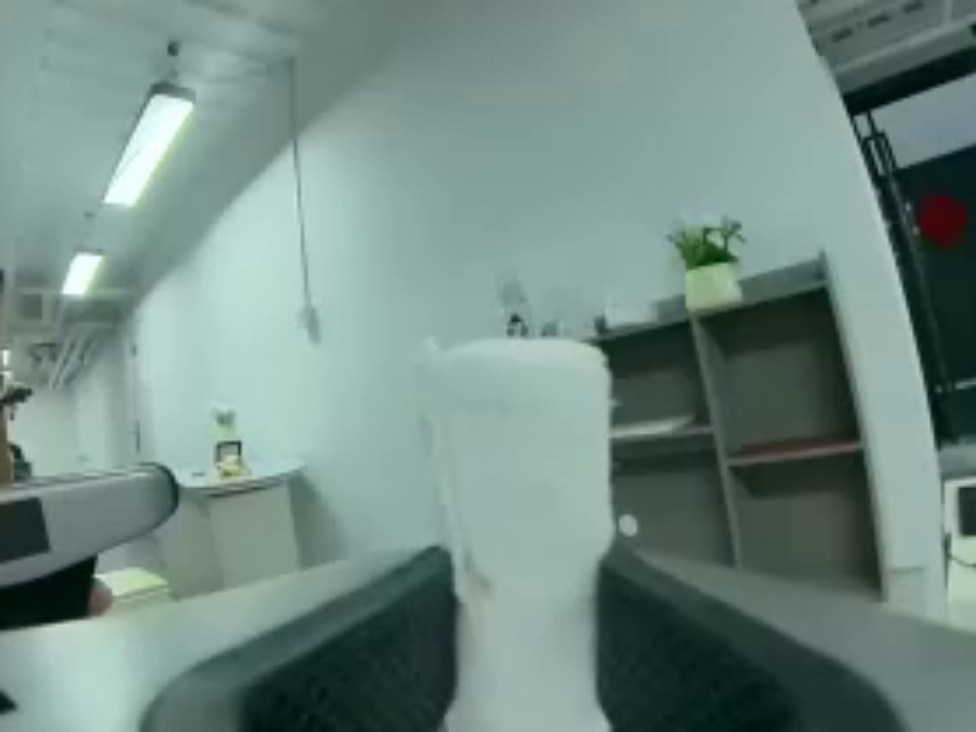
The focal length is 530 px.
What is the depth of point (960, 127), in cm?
297.6
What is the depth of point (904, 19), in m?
2.504
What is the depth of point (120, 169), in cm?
218.5
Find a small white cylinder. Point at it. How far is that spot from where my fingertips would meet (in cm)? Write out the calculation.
Where the fingertips would meet: pixel (489, 547), depth ≈ 10.7 cm
Small white cylinder: pixel (512, 411), depth ≈ 10.1 cm
Forward = object depth − fingertip depth = 10.1 − 10.7 = -0.6 cm
Right of the fingertips ≈ 0.5 cm
Down from the fingertips ≈ -3.1 cm
Straight-line distance = √(forward² + right² + down²) = √((-0.6)² + 0.5² + (-3.1)²) = 3.2 cm
